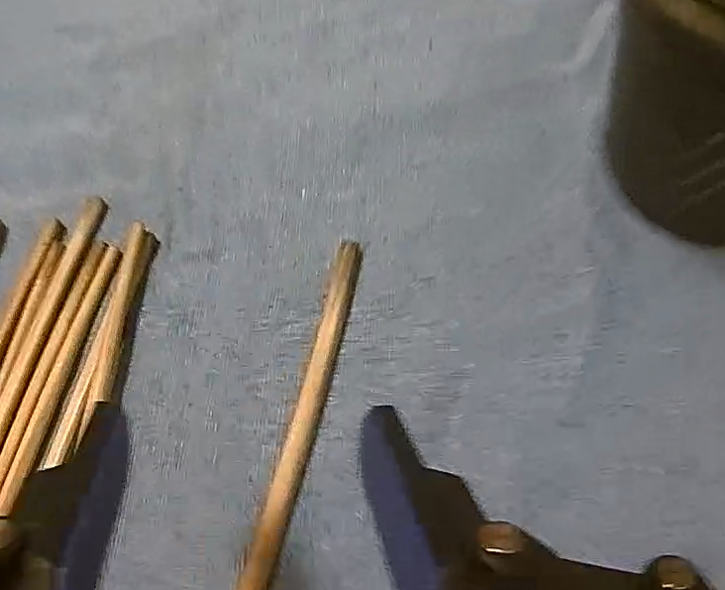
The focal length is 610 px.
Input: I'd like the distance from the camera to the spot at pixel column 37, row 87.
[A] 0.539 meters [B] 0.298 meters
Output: B
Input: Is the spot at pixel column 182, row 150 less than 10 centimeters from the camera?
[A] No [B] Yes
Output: A
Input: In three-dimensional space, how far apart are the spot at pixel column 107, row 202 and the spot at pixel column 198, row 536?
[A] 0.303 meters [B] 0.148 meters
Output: B
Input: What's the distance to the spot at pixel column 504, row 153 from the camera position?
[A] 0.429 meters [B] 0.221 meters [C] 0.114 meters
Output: B
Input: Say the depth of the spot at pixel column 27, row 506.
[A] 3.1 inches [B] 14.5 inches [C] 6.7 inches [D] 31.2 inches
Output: A
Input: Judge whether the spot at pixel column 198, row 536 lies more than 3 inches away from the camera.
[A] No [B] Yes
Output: B
